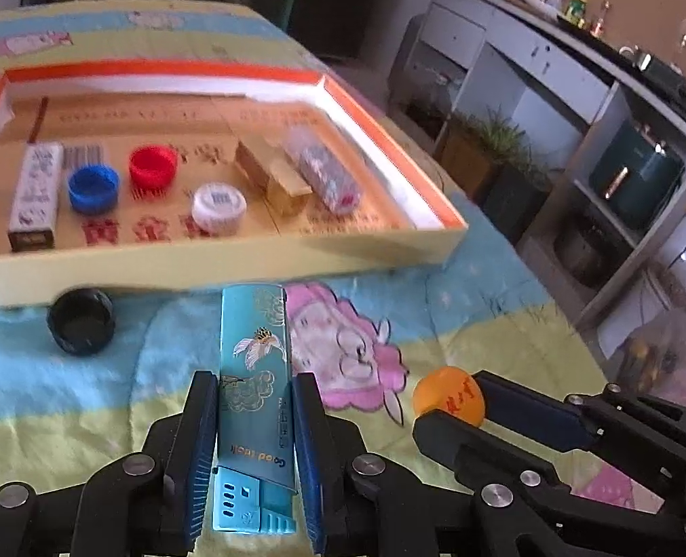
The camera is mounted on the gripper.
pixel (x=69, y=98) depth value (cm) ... 26
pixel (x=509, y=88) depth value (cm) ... 142
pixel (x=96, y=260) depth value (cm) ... 15
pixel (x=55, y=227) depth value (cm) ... 18
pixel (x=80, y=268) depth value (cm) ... 15
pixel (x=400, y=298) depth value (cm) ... 24
